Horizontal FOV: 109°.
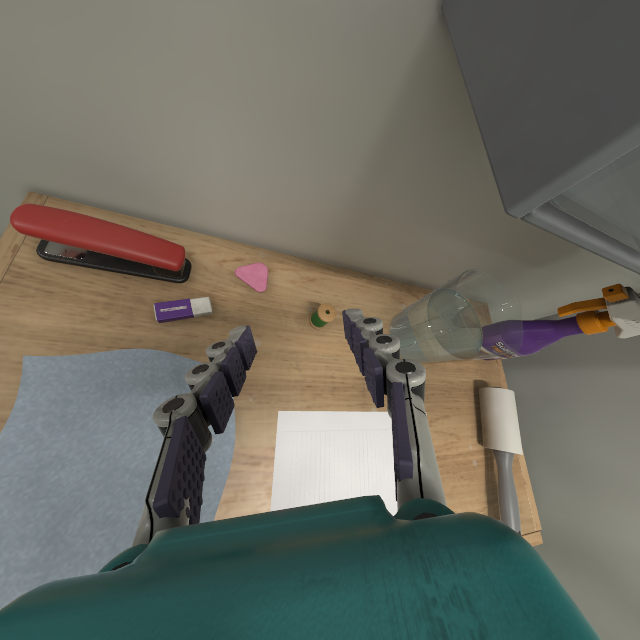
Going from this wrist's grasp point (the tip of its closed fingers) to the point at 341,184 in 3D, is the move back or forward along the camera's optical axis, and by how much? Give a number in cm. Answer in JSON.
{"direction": "forward", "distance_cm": 10.6}

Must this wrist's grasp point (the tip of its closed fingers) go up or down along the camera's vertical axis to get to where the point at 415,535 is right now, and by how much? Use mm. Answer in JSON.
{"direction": "down", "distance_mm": 17}

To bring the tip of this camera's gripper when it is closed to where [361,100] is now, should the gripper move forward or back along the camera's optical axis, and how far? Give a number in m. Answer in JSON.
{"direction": "forward", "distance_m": 0.035}

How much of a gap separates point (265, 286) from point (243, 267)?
0.137 ft

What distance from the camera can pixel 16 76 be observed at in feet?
0.571

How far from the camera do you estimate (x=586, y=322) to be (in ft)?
1.050

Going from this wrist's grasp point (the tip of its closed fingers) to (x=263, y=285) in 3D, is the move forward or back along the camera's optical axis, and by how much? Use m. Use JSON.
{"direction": "forward", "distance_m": 0.188}

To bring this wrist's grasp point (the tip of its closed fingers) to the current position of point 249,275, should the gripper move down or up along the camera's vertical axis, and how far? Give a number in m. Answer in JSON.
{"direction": "up", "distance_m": 0.080}

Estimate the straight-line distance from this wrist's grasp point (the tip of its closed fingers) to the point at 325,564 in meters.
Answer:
0.119

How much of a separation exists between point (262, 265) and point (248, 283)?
0.038 metres

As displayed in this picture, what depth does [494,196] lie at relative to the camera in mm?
264

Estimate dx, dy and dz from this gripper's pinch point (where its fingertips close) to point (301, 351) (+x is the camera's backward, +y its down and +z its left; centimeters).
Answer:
(-18.5, 3.1, 1.3)

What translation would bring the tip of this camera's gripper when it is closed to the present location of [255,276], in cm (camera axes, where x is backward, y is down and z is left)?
(-18.8, -7.9, 8.1)

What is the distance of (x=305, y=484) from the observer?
283 millimetres

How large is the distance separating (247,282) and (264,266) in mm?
38

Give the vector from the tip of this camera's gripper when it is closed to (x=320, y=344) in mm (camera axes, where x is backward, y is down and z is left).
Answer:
(-200, 23, -15)

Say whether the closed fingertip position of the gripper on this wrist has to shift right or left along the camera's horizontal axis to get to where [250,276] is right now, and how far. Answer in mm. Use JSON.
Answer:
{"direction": "left", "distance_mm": 88}

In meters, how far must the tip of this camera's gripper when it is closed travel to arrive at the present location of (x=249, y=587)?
0.120

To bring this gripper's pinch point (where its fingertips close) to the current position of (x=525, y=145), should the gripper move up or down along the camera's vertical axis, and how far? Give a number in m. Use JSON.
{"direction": "up", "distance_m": 0.077}

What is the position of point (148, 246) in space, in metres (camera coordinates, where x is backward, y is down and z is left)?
(-0.253, -0.082, 0.191)
